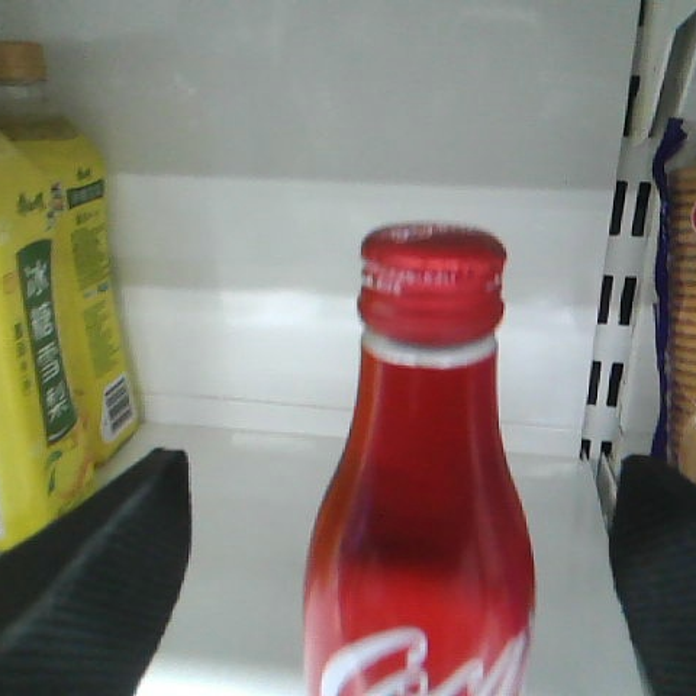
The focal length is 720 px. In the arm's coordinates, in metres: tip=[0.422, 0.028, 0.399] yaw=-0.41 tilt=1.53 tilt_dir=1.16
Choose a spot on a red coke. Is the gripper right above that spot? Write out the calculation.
Red coke: pixel (419, 573)
Where the gripper would land: (401, 632)
Gap right in the picture ≈ 0.004 m
Gap up in the picture ≈ 0.006 m
Picture right, in the arm's axes = (cos(yaw), sin(yaw)) = (cos(-0.41), sin(-0.41)) = (0.917, -0.399)
Picture up, in the arm's axes = (-sin(yaw), cos(yaw)) = (0.399, 0.917)
Move = gap right · picture right + gap up · picture up = 0.004 · (0.917, -0.399) + 0.006 · (0.399, 0.917) = (0.006, 0.004) m
New position = tip + move = (0.422, 0.028) + (0.006, 0.004) = (0.428, 0.032) m
Distance to move = √(0.006² + 0.004²) = 0.007 m
Lined up (within 0.02 m)? 0.007 < 0.02, so yes
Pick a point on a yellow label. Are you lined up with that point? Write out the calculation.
Yellow label: pixel (18, 471)
Where the gripper would land: (401, 632)
Gap right in the picture ≈ -0.162 m
Gap up in the picture ≈ 0.166 m
Picture right, in the arm's axes = (cos(yaw), sin(yaw)) = (cos(-0.41), sin(-0.41)) = (0.917, -0.399)
Picture up, in the arm's axes = (-sin(yaw), cos(yaw)) = (0.399, 0.917)
Move = gap right · picture right + gap up · picture up = -0.162 · (0.917, -0.399) + 0.166 · (0.399, 0.917) = (-0.082, 0.217) m
New position = tip + move = (0.422, 0.028) + (-0.082, 0.217) = (0.340, 0.245) m
Distance to move = √((-0.082)² + 0.217²) = 0.232 m
Lined up (within 0.02 m)? 0.232 ≥ 0.02, so no
